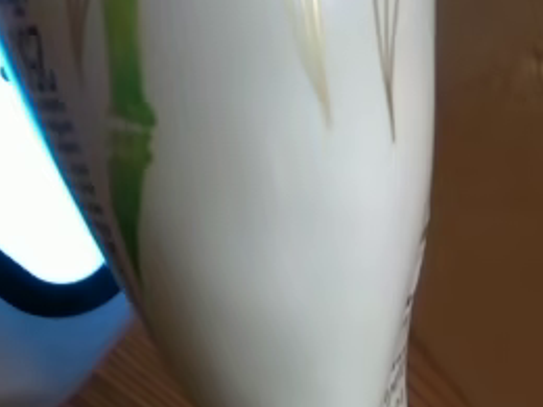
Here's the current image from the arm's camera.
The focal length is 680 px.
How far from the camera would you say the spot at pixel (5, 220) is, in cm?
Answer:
12.3 centimeters
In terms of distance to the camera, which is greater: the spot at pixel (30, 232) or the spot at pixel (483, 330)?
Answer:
The spot at pixel (483, 330)
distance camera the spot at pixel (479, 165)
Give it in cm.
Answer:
24.7 centimeters
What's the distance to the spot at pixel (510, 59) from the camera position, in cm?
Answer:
21.1 centimeters
